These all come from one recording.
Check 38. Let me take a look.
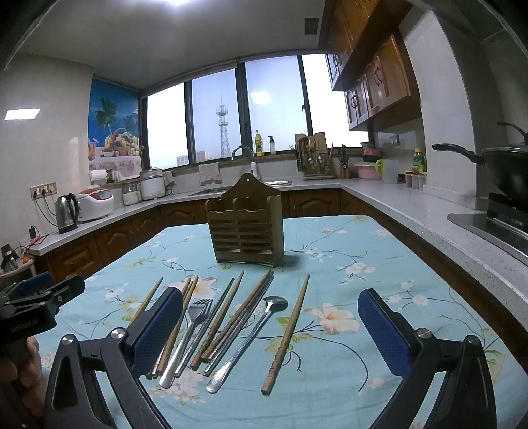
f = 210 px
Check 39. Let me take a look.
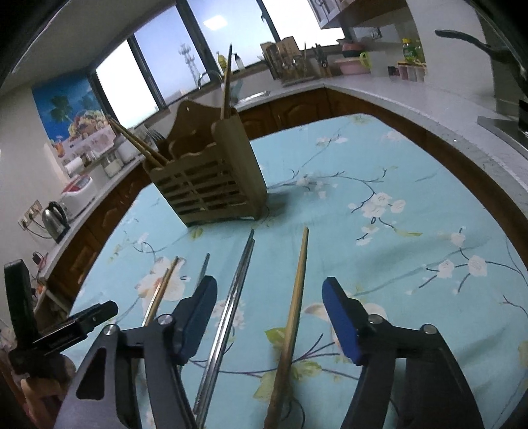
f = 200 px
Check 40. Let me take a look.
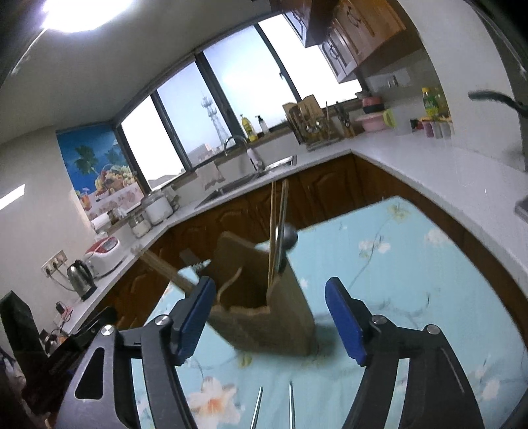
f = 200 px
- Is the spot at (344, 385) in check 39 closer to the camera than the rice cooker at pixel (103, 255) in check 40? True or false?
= true
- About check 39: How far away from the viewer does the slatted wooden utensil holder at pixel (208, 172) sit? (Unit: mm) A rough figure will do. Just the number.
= 238
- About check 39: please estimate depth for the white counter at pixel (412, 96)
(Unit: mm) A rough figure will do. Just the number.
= 355
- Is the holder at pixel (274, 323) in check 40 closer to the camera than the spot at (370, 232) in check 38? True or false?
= true
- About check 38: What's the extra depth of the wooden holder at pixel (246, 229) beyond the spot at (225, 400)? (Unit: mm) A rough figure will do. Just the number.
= 276
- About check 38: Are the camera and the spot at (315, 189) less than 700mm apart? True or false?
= false
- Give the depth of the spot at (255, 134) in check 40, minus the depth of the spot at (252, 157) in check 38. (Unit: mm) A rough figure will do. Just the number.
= -275
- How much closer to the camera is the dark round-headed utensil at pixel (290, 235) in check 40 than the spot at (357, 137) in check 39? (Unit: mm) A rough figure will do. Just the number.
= 121
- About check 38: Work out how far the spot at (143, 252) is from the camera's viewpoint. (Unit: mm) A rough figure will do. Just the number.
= 557
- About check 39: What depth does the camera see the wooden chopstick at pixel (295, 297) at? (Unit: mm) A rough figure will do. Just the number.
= 173
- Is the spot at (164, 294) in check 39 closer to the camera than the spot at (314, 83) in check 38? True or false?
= true
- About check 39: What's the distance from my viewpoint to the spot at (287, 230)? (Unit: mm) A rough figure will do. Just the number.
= 238
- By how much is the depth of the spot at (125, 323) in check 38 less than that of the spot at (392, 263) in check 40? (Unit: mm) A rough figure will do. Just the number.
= 71
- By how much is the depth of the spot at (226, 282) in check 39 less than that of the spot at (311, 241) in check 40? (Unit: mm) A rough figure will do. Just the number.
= 287
